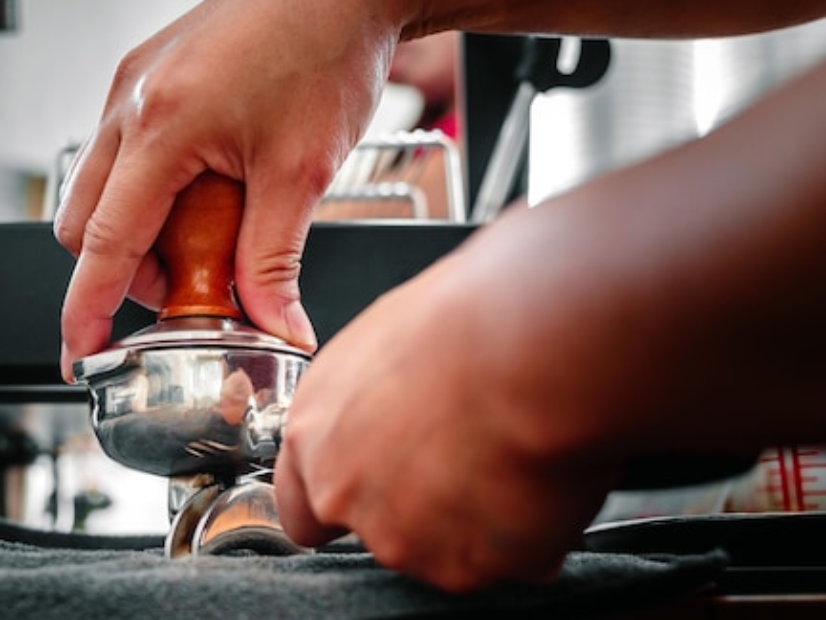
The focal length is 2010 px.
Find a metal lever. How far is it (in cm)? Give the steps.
Pixel: (519, 111)
Edge pixels: (471, 219), (584, 39)
Span in the image = √((584 - 471)² + (219 - 39)²) = 213 px
True span ≈ 9.8 cm
Depth = focal length × true span / span in the image = 2010 × 9.8 / 213 = 92.5 cm
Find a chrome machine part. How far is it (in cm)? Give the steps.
Pixel: (192, 397)
Edge pixels: (92, 404), (295, 387)
Span in the image = √((295 - 92)² + (404 - 387)²) = 204 px
True span ≈ 6.0 cm
Depth = focal length × true span / span in the image = 2010 × 6.0 / 204 = 59.1 cm
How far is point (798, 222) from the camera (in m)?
0.412
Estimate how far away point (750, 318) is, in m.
0.418
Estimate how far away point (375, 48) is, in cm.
70.5
